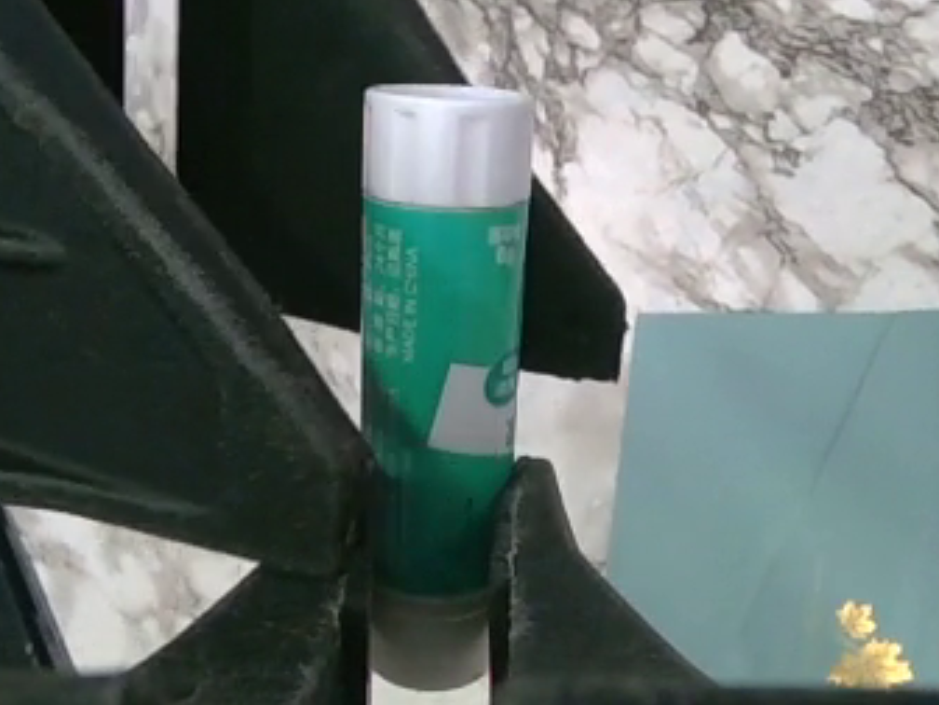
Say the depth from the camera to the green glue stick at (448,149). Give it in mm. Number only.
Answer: 117
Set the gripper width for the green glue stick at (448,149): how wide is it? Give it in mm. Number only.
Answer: 18
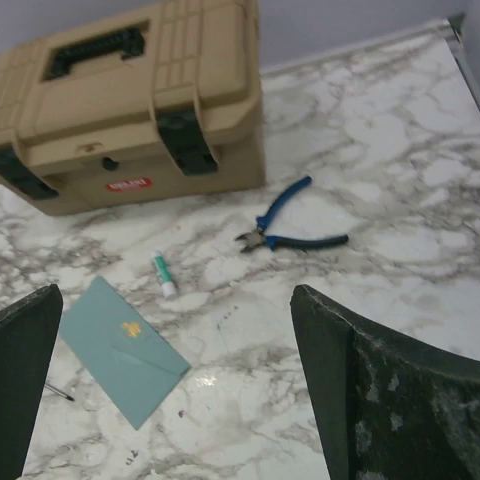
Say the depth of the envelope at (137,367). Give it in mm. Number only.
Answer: 551
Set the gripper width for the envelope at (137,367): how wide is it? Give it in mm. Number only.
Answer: 110
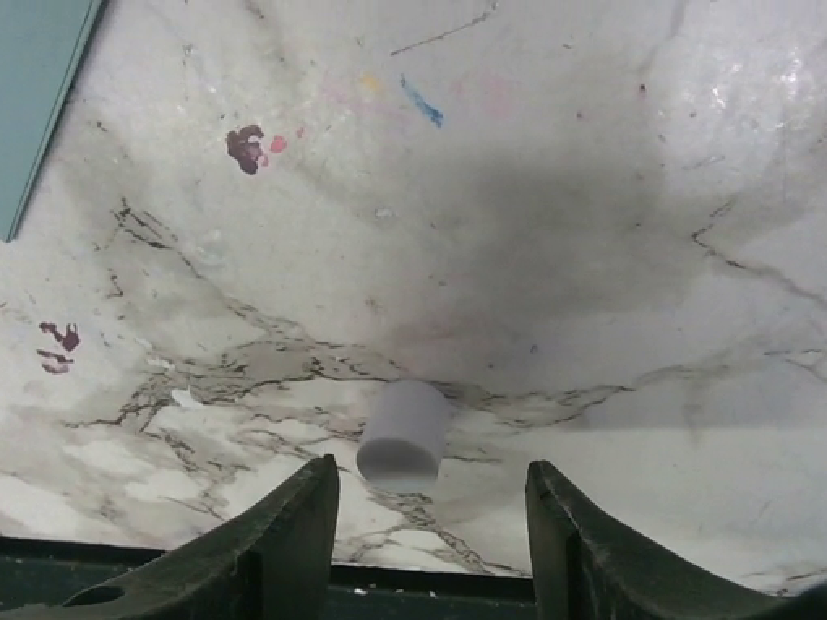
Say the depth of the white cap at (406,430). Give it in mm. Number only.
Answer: 145
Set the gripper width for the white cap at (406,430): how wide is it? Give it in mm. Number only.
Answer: 18
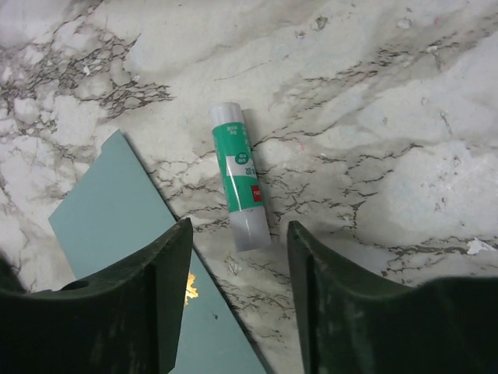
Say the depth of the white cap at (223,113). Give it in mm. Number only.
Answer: 170
